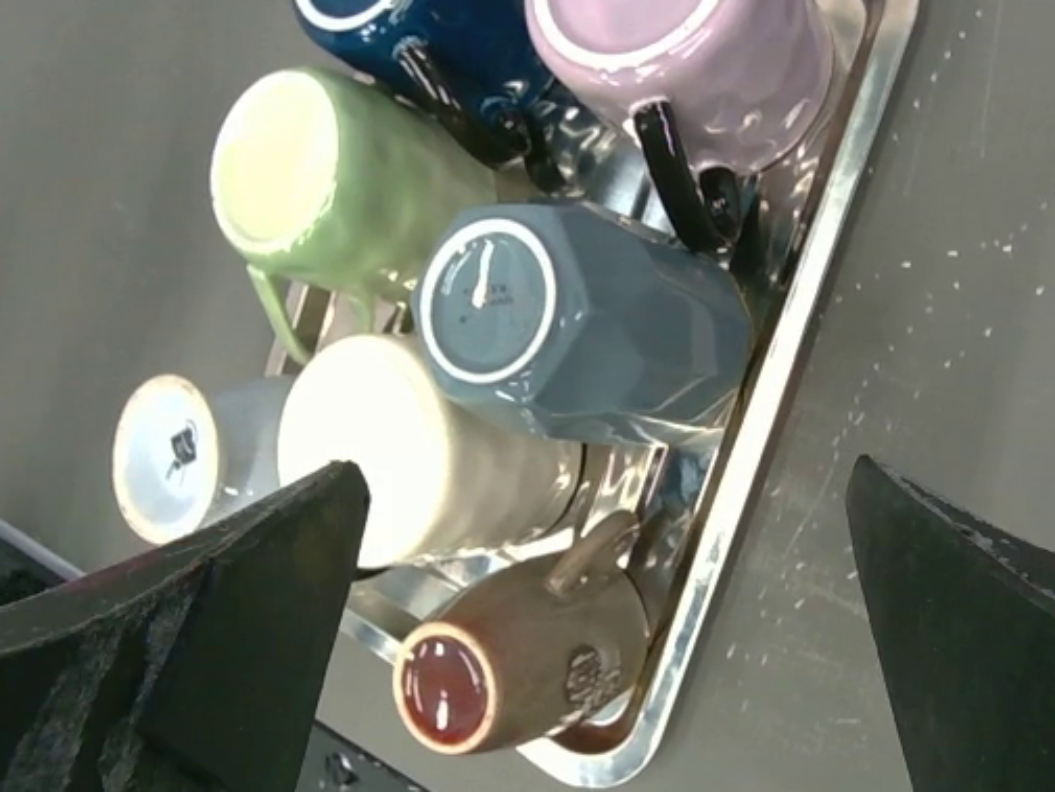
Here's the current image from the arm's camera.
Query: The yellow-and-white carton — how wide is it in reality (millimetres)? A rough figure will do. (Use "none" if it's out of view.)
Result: none
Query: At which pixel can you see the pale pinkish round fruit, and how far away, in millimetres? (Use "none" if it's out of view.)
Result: none
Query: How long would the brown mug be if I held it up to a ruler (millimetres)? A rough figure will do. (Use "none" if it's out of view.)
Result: 96
